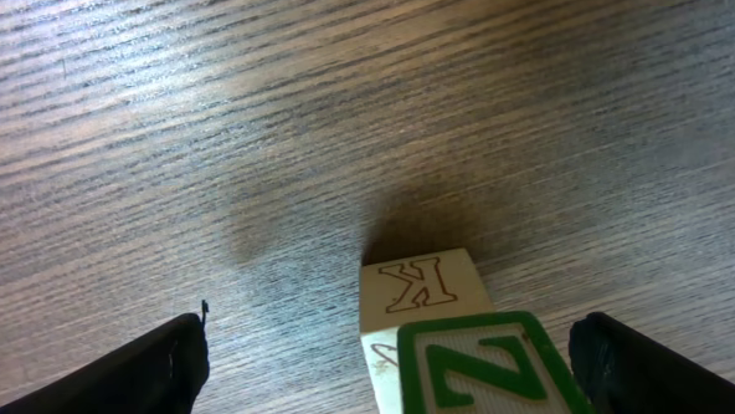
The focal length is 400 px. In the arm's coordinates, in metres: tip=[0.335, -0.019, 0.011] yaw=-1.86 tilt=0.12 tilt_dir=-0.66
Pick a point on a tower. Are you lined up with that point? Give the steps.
Tower: at (426, 308)
Spot straight below the gripper: (392, 334)
Gap right in the image: about 0.008 m
Gap up in the image: about 0.008 m
Image right, in the arm's axes = (cos(yaw), sin(yaw)) = (cos(-1.86), sin(-1.86)) = (-0.285, -0.958)
Image up, in the arm's axes = (-sin(yaw), cos(yaw)) = (0.958, -0.285)
Move = gap right * image right + gap up * image up = 0.008 * (-0.285, -0.958) + 0.008 * (0.958, -0.285) = (0.005, -0.010) m
Target = tip + move = (0.335, -0.019) + (0.005, -0.010) = (0.340, -0.029) m
Distance to move = sqrt(0.005^2 + (-0.010)^2) = 0.011 m
Lined up (within 0.02 m)? 0.011 < 0.02, so yes
